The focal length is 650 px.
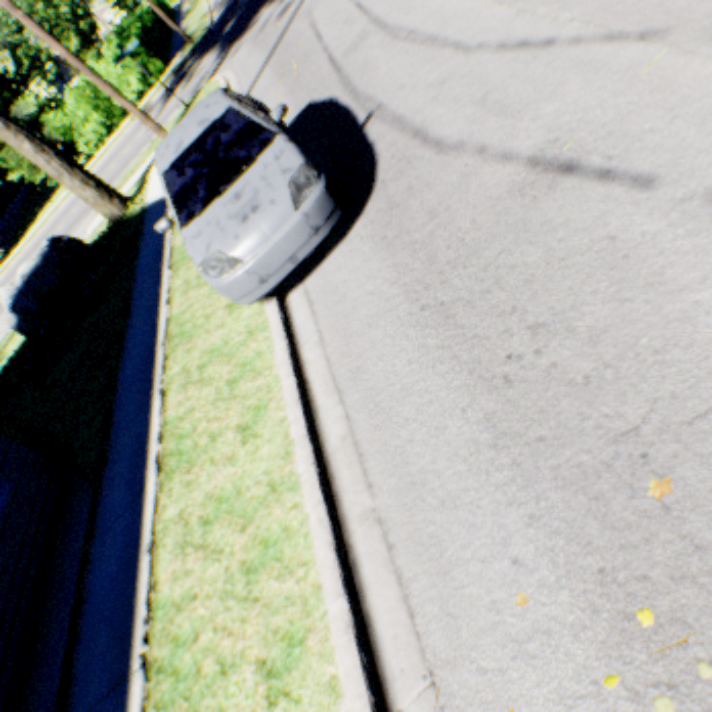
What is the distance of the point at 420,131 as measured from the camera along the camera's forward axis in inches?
310

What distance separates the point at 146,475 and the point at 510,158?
17.3 ft

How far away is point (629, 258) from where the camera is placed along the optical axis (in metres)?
4.20

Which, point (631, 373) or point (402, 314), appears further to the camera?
point (402, 314)

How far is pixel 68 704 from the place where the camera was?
6149 millimetres

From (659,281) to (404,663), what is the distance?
9.14ft

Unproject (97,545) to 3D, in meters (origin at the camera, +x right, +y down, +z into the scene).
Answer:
(-2.82, 2.12, 7.68)

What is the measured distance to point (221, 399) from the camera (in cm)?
742

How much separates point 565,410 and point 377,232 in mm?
3864

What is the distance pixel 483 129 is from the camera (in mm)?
6728

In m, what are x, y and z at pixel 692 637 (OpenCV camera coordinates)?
(1.48, 1.24, 2.68)

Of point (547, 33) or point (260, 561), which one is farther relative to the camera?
point (547, 33)

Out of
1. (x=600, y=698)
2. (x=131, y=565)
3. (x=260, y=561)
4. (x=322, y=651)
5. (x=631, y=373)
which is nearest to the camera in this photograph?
(x=600, y=698)

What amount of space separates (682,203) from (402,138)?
4.67 m

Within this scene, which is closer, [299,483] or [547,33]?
[299,483]

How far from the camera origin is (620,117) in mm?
5122

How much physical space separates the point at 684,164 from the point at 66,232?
2598cm

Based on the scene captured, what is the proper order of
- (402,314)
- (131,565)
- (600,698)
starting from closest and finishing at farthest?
1. (600,698)
2. (402,314)
3. (131,565)

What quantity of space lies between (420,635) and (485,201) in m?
3.82

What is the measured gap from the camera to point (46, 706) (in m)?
8.87

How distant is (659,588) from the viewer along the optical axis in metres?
2.90

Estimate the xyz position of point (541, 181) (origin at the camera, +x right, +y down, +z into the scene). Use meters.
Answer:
(1.61, -1.49, 5.46)

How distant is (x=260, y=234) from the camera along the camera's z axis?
7.36 meters
